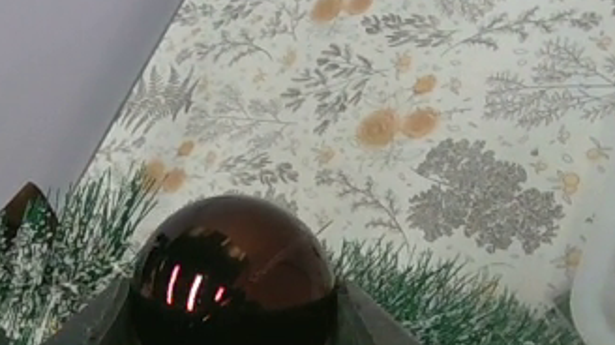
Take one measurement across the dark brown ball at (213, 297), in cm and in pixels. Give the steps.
Physical size: about 3.5 cm
Edge pixels: (132, 297), (336, 297)
Size in pixels = 336 - 132 = 204 px
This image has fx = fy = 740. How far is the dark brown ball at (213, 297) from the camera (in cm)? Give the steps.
Depth = focal length * physical size / size in pixels = 740 * 3.5 / 204 = 12.7 cm
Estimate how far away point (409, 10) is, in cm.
69.0
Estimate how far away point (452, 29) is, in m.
0.647
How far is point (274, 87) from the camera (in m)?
0.757
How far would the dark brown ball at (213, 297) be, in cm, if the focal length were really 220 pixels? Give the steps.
Depth = focal length * physical size / size in pixels = 220 * 3.5 / 204 = 3.8 cm
